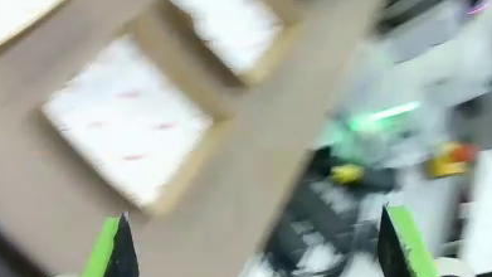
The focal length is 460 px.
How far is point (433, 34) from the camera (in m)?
2.066
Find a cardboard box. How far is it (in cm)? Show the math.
Location: (128, 121)
Edges: (90, 62), (195, 174)
Size in pixels = sqrt((195 - 90)^2 + (174 - 62)^2) = 154 px
Actual size ≈ 14.6 cm
Depth = focal length * actual size / size in pixels = 460 * 14.6 / 154 = 43.6 cm
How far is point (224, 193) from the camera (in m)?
0.453
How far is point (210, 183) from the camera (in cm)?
44.7
